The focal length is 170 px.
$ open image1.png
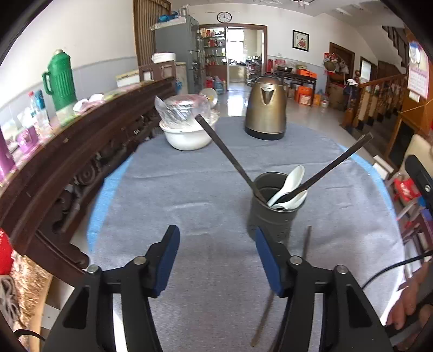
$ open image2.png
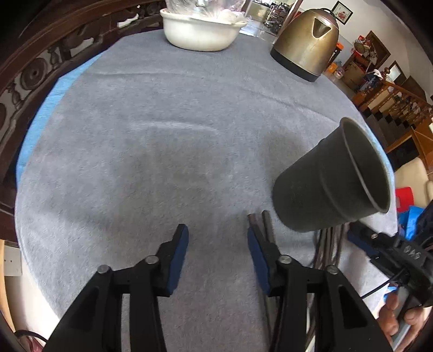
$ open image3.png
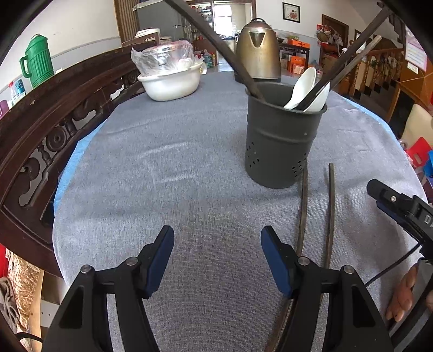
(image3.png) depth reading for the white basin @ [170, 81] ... 13 inches.
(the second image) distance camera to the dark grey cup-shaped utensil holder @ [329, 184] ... 4 inches.
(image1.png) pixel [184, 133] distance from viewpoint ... 17 inches.
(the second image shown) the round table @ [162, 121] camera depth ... 6 inches.
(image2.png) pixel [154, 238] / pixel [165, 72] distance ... 9 inches.
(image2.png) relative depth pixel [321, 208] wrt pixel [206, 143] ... -2 inches.
